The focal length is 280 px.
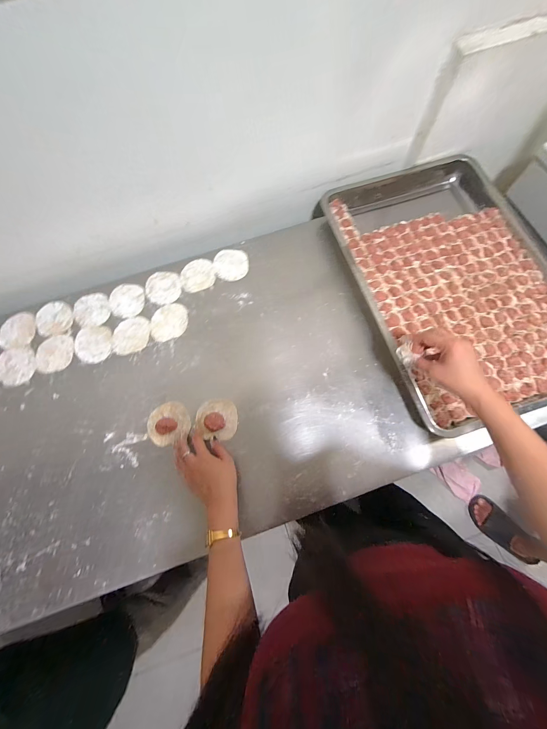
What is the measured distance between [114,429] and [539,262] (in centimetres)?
94.6

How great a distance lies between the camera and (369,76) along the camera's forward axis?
0.499 metres

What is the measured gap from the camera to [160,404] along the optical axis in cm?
56.0

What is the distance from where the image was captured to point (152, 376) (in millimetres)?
577

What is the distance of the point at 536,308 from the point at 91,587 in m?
0.971

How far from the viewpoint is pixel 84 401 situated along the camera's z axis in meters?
0.573

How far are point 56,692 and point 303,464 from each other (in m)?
0.679

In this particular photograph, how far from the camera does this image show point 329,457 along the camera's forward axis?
519 mm

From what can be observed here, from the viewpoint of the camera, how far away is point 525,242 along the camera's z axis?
593mm

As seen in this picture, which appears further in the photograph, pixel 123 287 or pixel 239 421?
pixel 123 287

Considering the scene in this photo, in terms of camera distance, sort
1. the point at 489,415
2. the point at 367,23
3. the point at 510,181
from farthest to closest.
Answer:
the point at 510,181 → the point at 367,23 → the point at 489,415

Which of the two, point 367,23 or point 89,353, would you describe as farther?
point 89,353

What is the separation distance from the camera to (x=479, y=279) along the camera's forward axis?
585mm

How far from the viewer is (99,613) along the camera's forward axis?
0.656 metres

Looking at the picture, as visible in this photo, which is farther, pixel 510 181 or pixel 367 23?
pixel 510 181

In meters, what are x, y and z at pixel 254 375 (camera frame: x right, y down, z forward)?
(-0.039, 0.023, 0.570)

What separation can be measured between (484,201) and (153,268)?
0.804m

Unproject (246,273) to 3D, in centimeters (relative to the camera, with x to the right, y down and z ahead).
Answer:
(-6.3, -20.9, 64.2)

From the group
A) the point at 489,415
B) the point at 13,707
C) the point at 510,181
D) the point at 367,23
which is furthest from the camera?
the point at 510,181

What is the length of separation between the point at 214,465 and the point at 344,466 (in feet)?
0.769

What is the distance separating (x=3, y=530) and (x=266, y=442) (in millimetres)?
500

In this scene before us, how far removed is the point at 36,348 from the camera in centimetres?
60.5

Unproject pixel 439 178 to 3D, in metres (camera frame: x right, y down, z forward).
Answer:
(0.416, -0.464, 0.690)
